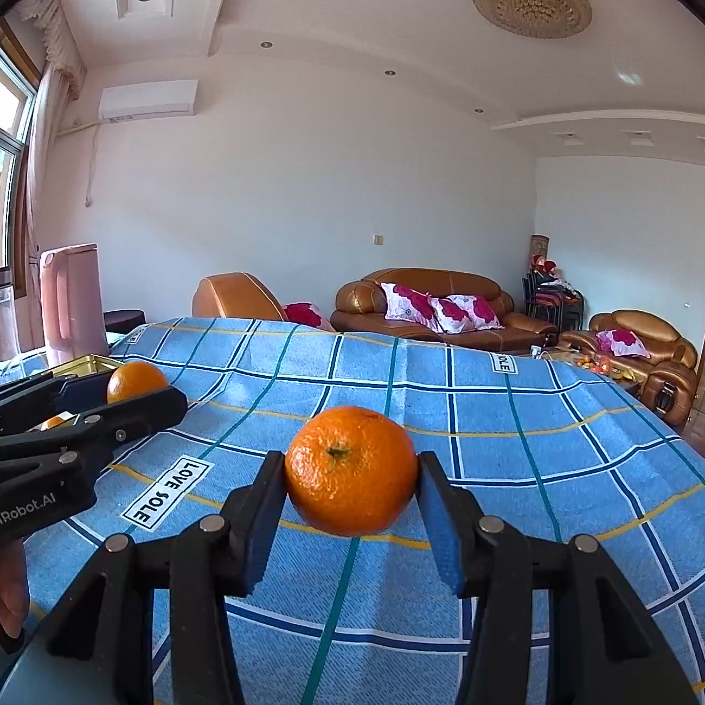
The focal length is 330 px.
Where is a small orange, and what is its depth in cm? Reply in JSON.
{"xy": [352, 461], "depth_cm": 9.9}
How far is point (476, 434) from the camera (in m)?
0.34
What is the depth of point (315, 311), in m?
2.26
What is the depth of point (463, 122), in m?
2.81
